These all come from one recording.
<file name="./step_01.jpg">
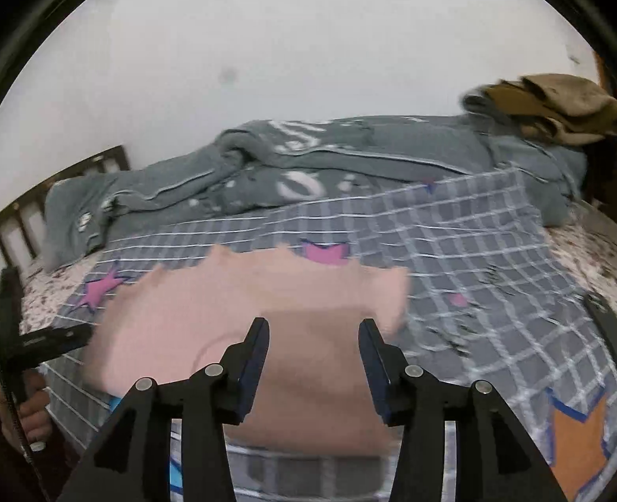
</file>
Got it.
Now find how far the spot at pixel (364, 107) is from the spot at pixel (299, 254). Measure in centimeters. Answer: Close to 64.1 cm.
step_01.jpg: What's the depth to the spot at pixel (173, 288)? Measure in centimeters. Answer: It's roughly 31.2 cm from the lens.
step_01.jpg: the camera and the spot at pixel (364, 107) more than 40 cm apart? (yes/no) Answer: Yes
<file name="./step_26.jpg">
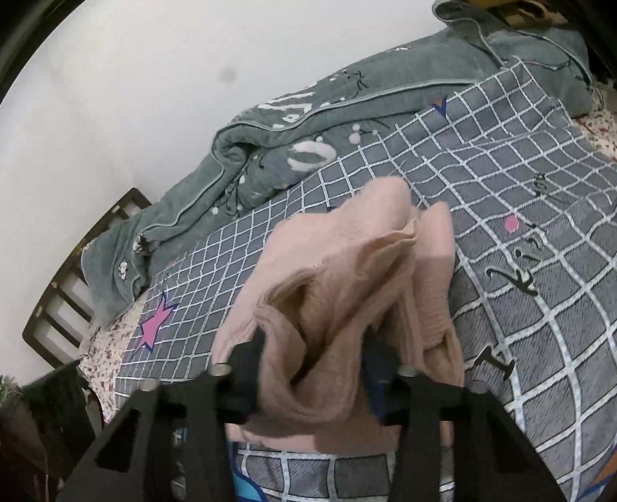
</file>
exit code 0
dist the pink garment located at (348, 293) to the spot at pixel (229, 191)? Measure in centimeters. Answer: Best guess: 50.1 cm.
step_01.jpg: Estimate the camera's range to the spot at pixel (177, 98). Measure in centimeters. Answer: Estimated at 79.0 cm.
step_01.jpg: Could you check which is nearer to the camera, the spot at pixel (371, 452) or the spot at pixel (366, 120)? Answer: The spot at pixel (371, 452), it seems.
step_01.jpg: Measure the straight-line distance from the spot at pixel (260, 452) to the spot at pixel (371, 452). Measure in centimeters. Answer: That's roughly 8.3 cm.
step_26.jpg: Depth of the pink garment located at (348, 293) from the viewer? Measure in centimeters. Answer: 10.5 cm.
